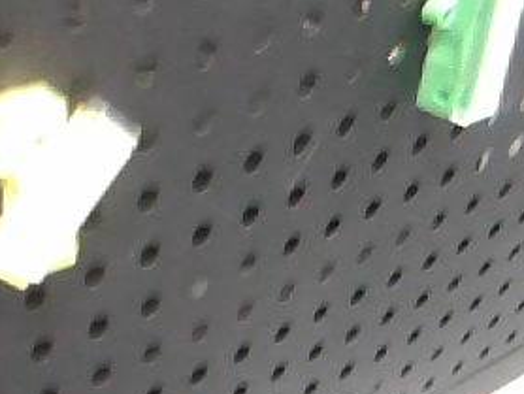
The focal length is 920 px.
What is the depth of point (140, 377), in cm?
25.0
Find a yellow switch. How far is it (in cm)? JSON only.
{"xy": [44, 178], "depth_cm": 18.5}
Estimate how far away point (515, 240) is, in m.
0.326
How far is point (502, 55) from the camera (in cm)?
23.5
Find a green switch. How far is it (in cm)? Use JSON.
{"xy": [468, 36], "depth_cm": 23.3}
